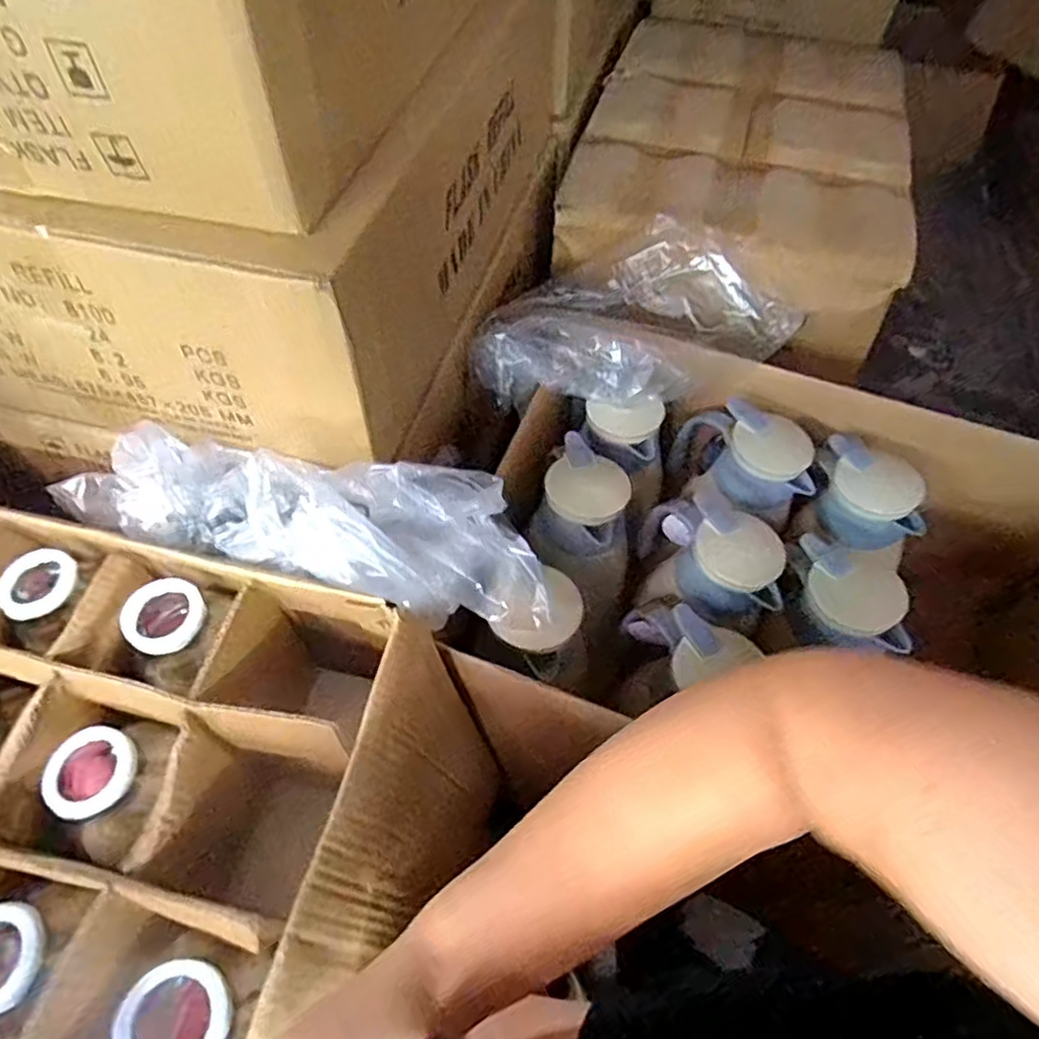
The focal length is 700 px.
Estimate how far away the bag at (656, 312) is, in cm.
80.4
